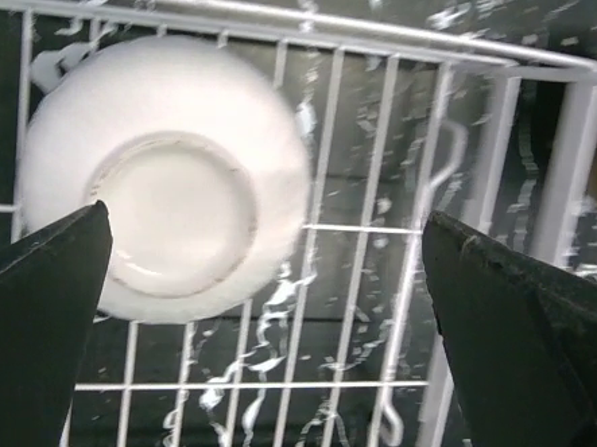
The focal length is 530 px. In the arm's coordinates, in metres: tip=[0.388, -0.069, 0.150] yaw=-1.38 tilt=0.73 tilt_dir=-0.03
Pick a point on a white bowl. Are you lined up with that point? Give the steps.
White bowl: pixel (165, 128)
Spot straight below the gripper: (248, 194)
Offset right in the picture ≈ -0.026 m
Offset up in the picture ≈ 0.022 m
Picture right, in the arm's axes = (cos(yaw), sin(yaw)) = (cos(-1.38), sin(-1.38)) = (0.190, -0.982)
Picture up, in the arm's axes = (-sin(yaw), cos(yaw)) = (0.982, 0.190)
Move = offset right * picture right + offset up * picture up = -0.026 * (0.190, -0.982) + 0.022 * (0.982, 0.190) = (0.017, 0.030) m
Goal = tip + move = (0.388, -0.069) + (0.017, 0.030) = (0.405, -0.039) m
Length of the move = sqrt(0.017^2 + 0.030^2) = 0.034 m
Lined up (within 0.02 m)? 0.034 >= 0.02, so no
